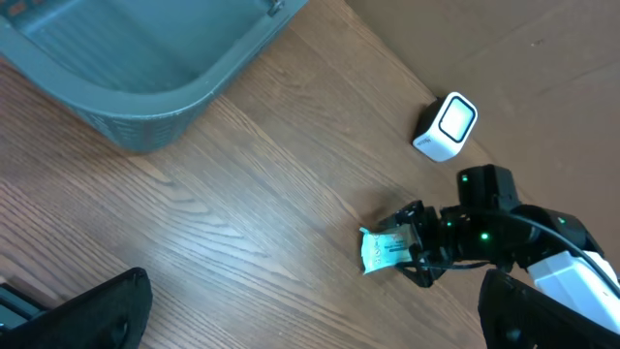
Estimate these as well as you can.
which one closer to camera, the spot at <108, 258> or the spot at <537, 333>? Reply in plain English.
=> The spot at <537, 333> is closer to the camera.
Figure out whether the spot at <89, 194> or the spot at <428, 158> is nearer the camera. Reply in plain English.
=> Should be the spot at <89, 194>.
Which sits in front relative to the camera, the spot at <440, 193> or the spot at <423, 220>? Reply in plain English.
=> The spot at <423, 220>, it seems.
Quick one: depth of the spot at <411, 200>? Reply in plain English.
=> It's 65.3 cm away.
